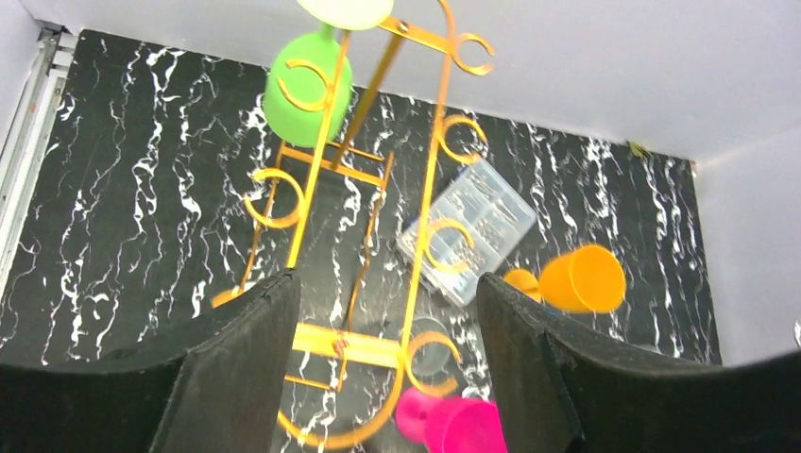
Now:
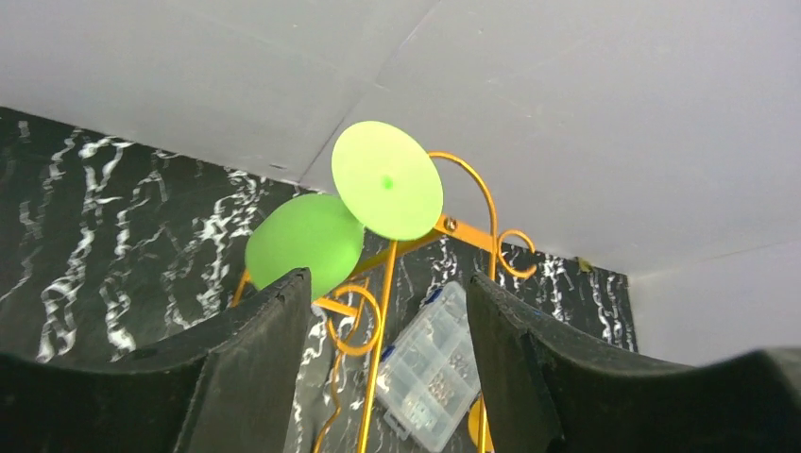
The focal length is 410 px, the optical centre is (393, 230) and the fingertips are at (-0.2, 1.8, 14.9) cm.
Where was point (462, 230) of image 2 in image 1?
[415, 33]
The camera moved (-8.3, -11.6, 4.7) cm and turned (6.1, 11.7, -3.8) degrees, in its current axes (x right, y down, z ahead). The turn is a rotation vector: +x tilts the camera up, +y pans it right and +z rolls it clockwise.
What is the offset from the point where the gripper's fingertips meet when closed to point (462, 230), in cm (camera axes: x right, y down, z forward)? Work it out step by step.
Match in image 1: (415, 33)
Lens distortion: small
With the camera's turn undone = (415, 33) rotated by (-6.1, -11.7, 3.8) degrees = (343, 82)
Parallax in y = 82 - 230 = -148 px
Pixels from centre = 82 - 230 = -148 px
Depth = (focal length * move down - pixels from centre * move ahead) / parallax = (410 * (-11.6) - (-148) * 4.7) / (-148) = (-4756 - (-695.6)) / (-148) = -4060.4 / (-148) = 27.4 cm
Right of the camera = (x - centre x) * depth / focal length = (462 - 393) * 27.4 / 410 = 4.6 cm
Down from the camera = (y - centre y) * depth / focal length = (230 - 230) * 27.4 / 410 = 0.0 cm
From the fingertips = (right, down, depth) - fingertips = (4.6, 0.0, 27.4) - (-0.2, 1.8, 14.9) = (4.8, -1.8, 12.5) cm
If I closed now, would that point be between the fingertips? no
